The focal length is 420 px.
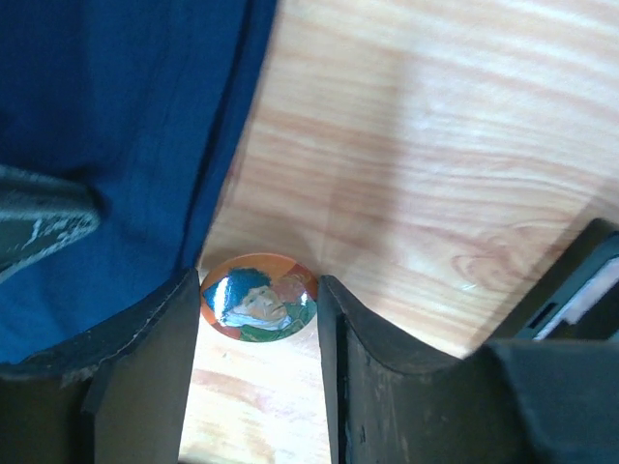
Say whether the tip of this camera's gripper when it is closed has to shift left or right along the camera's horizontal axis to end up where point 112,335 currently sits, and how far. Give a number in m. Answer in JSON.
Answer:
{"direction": "left", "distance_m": 0.023}

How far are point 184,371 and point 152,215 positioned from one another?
0.052m

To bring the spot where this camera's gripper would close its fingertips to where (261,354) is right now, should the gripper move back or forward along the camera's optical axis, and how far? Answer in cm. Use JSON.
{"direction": "forward", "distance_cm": 2.2}

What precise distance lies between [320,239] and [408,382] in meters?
0.098

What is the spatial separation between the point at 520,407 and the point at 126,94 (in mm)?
122

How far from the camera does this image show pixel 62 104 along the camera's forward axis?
0.389 feet

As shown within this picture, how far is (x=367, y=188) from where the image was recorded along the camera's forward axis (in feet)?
0.437

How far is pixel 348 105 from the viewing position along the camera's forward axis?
0.121m

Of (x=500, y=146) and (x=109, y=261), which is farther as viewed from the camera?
(x=109, y=261)

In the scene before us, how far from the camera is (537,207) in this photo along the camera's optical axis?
0.443 ft

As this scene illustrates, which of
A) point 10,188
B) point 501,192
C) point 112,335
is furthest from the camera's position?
point 501,192

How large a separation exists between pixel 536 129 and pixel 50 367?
0.433 ft

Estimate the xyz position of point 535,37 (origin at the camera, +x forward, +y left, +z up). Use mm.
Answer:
(112, -58, 51)

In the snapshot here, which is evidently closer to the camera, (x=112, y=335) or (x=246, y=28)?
(x=112, y=335)

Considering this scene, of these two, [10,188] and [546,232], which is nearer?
[10,188]

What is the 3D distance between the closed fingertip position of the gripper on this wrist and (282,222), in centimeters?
2.4

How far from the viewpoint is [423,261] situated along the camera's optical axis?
14.6 cm

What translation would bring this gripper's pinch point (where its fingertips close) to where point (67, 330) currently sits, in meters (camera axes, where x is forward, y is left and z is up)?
(0.017, 0.083, -0.024)

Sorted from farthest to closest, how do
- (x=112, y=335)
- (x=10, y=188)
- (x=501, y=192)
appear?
(x=501, y=192) > (x=10, y=188) > (x=112, y=335)

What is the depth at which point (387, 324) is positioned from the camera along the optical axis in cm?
9.6

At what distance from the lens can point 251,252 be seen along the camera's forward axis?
146 millimetres

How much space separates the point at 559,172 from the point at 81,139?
0.146 m

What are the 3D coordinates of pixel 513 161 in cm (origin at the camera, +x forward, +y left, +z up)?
(12.8, -6.0, 2.1)

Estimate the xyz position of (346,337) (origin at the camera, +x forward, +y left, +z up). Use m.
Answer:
(0.091, -0.008, -0.023)

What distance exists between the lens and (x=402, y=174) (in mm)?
131

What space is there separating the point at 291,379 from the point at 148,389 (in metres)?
0.097

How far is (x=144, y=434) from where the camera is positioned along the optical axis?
0.277ft
